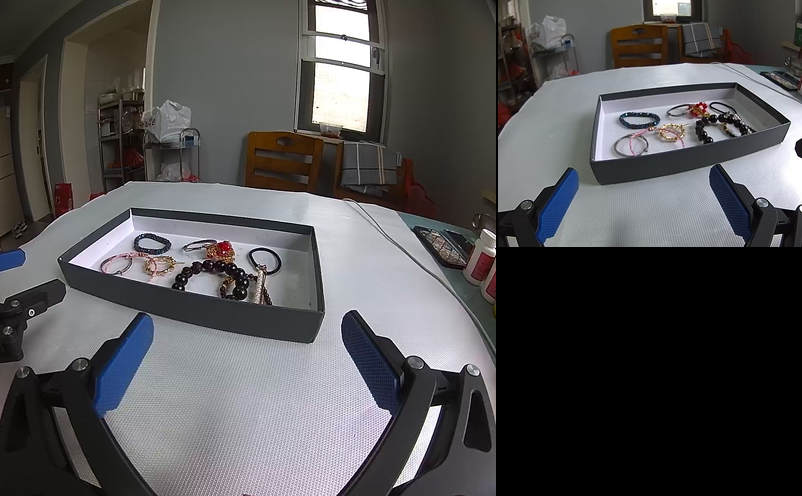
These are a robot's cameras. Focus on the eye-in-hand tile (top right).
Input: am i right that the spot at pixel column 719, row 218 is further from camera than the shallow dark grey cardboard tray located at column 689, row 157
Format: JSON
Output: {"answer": false}
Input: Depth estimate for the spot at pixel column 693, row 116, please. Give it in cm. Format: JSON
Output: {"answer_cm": 29.7}
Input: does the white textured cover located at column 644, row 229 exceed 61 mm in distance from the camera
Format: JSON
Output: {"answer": true}
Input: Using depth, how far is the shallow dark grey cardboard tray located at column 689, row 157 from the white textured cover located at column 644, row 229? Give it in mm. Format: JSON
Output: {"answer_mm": 90}
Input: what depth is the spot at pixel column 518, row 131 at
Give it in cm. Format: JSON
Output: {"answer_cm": 28.0}
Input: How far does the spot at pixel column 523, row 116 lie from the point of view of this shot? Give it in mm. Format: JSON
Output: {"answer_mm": 330}
